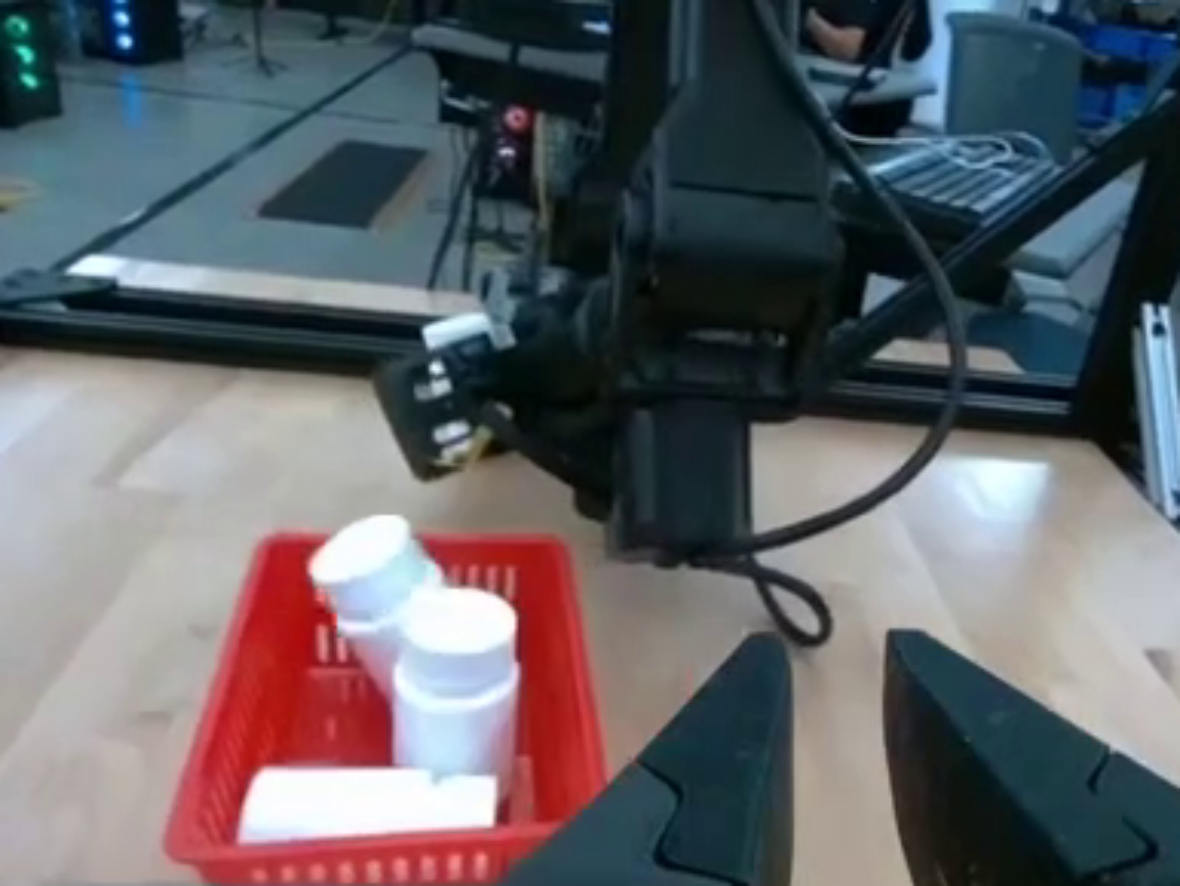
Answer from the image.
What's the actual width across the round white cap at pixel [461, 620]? 3.2 cm
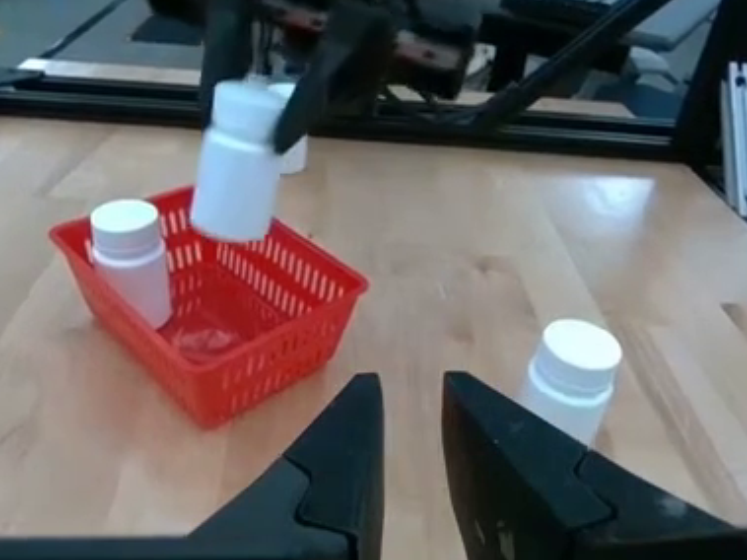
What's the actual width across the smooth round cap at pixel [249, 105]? 2.9 cm
